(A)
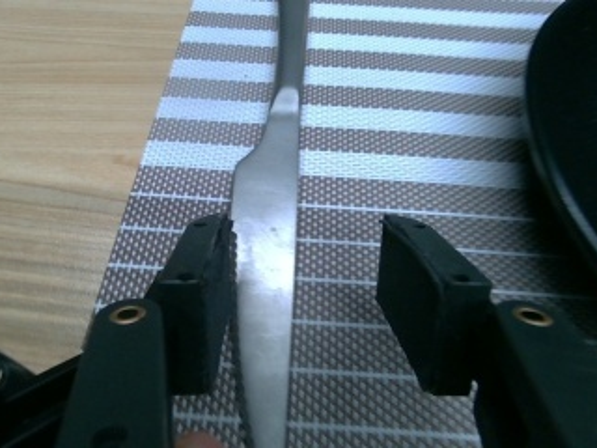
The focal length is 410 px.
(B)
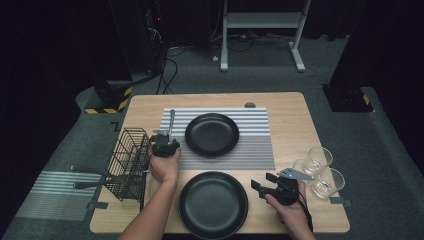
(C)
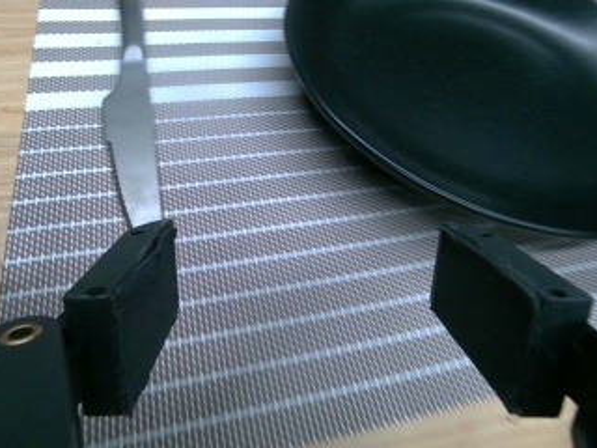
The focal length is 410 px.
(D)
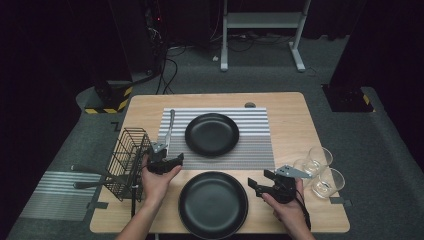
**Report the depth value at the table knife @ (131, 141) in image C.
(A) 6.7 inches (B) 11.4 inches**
A

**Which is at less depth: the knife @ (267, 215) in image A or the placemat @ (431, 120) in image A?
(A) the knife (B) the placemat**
A

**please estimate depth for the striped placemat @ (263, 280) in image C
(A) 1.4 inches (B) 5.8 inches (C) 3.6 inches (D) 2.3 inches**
B

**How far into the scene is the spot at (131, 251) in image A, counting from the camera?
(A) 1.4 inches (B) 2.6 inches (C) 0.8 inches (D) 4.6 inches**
D

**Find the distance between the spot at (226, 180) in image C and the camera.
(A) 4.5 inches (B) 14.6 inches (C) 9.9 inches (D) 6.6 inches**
D

